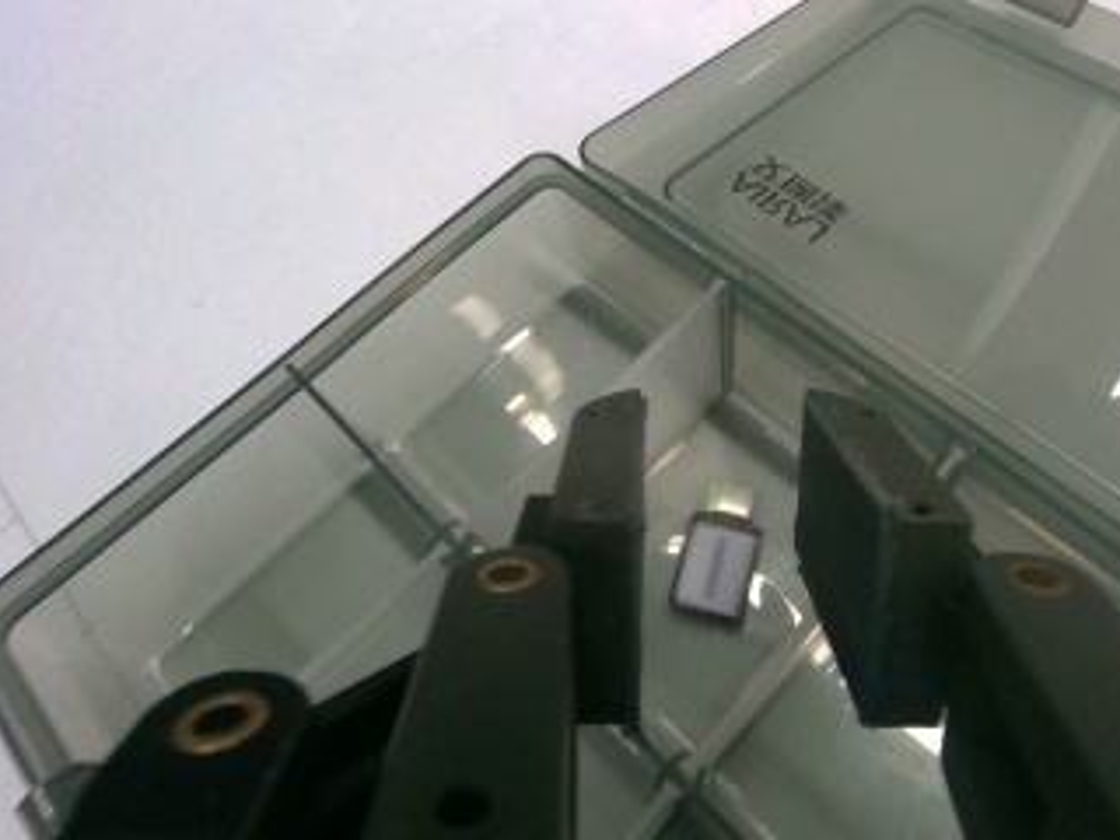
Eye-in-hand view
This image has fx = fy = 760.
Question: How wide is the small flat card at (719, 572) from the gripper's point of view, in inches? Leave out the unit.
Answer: 0.6

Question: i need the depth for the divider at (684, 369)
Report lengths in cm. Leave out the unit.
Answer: 14.3

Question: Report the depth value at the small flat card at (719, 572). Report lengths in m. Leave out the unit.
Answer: 0.145

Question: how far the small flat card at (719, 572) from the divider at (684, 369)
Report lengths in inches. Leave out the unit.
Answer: 1.5

